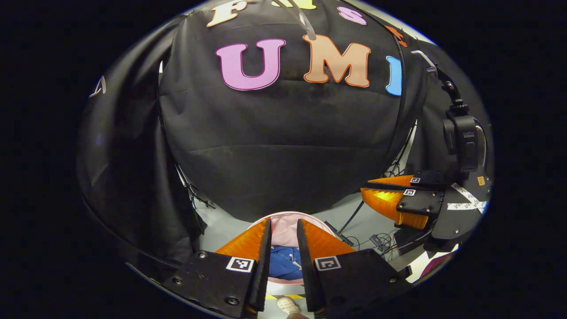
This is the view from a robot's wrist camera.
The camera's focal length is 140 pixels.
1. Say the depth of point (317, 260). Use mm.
62 mm
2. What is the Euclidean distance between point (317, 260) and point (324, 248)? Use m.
0.024 m
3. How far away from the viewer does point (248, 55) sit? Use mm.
332 mm
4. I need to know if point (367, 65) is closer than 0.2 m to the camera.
no
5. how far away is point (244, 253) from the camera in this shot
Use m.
0.077 m
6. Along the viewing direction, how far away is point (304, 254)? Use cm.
7.8 cm
